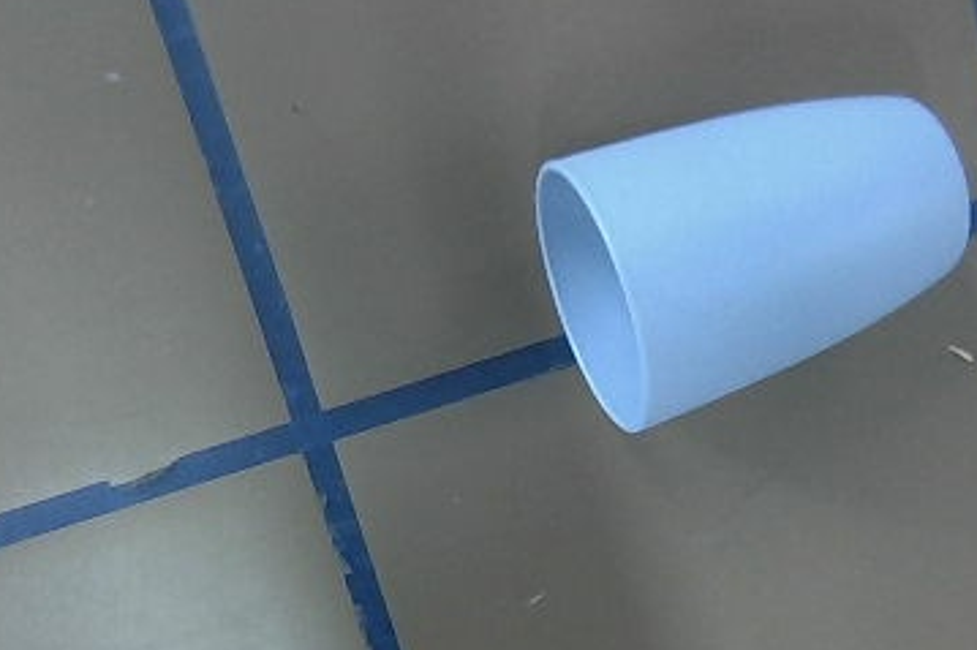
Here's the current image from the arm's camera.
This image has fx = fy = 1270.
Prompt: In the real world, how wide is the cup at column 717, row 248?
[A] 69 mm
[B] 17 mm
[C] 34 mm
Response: [A]

